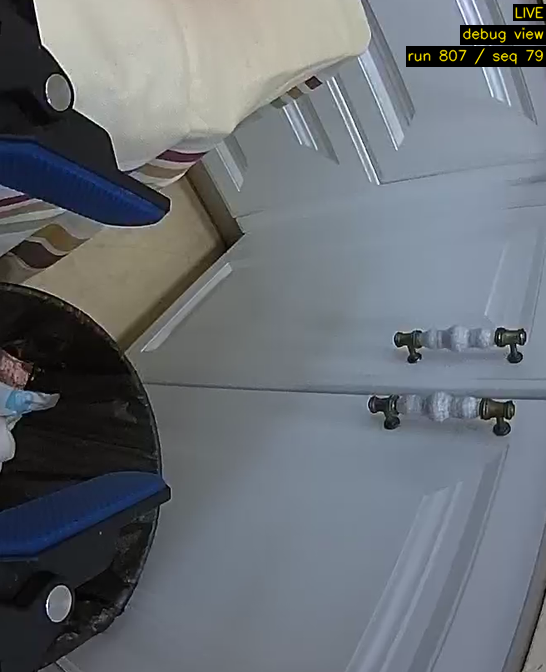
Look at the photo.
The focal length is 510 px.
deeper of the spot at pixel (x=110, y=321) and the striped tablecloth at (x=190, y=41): The spot at pixel (x=110, y=321).
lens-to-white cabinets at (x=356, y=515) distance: 13.8 inches.
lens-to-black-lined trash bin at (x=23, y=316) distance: 13.4 inches.
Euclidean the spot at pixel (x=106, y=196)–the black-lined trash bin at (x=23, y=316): 11.2 inches.
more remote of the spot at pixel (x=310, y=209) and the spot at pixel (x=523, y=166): The spot at pixel (x=310, y=209).
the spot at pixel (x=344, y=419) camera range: 17.2 inches.
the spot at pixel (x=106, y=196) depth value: 3.9 inches.
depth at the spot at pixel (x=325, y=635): 11.1 inches.
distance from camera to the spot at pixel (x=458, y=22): 20.8 inches.
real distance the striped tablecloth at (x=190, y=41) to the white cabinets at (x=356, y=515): 12.4 inches.
